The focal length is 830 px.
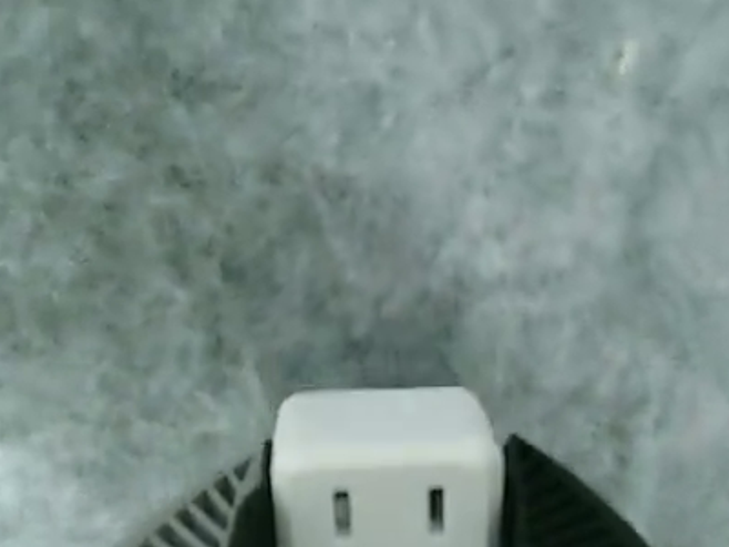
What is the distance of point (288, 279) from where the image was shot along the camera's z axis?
126mm

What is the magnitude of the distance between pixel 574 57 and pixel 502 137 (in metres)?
0.01

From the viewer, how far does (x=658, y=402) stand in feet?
0.44

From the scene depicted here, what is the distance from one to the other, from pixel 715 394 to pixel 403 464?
5.9 cm

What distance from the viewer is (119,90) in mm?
116

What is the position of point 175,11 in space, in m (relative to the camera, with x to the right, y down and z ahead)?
(-0.025, -0.035, 0.112)

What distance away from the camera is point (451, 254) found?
0.12 metres

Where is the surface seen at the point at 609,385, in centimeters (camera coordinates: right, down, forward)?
(3.9, 1.8, 13.2)

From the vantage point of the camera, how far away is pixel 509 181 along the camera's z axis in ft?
0.39

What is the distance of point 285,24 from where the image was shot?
0.368ft

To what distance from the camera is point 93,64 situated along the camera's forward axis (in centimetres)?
11.4

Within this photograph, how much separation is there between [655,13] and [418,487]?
6.9 centimetres

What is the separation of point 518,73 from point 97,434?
0.288 feet

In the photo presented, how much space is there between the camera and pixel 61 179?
0.12 metres
